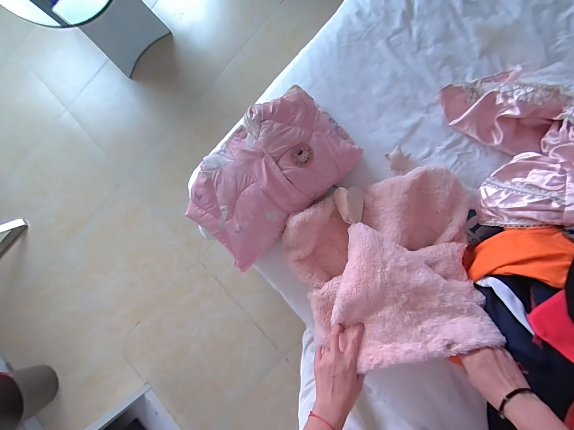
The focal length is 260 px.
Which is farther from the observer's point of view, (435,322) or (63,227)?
(63,227)

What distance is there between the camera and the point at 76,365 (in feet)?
4.145

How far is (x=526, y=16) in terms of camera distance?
586 millimetres

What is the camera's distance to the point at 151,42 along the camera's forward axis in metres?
1.250

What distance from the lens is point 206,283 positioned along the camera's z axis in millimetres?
1247

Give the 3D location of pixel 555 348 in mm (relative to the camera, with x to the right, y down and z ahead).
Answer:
(397, 198, 385)

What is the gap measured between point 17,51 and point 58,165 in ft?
1.899

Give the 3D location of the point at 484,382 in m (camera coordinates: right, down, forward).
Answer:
(0.319, 0.272, 0.421)

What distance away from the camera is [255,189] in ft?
1.847

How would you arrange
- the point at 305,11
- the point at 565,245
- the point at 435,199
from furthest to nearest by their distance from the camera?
the point at 305,11
the point at 435,199
the point at 565,245

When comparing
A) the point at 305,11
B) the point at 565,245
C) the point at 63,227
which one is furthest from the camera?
the point at 63,227

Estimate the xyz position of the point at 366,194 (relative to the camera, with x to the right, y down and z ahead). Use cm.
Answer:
(17.7, -4.5, 58.1)

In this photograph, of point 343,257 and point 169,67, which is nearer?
point 343,257

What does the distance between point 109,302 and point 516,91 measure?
174.6cm

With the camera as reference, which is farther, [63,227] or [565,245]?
[63,227]

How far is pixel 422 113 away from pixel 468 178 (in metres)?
0.184

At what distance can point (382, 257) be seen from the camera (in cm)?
50.9

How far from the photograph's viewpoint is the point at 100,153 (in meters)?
1.326

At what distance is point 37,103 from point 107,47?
53.7 centimetres

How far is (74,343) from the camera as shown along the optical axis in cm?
129.6

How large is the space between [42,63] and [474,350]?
2.040 m

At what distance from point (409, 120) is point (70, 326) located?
5.797ft

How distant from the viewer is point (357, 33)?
2.162 ft
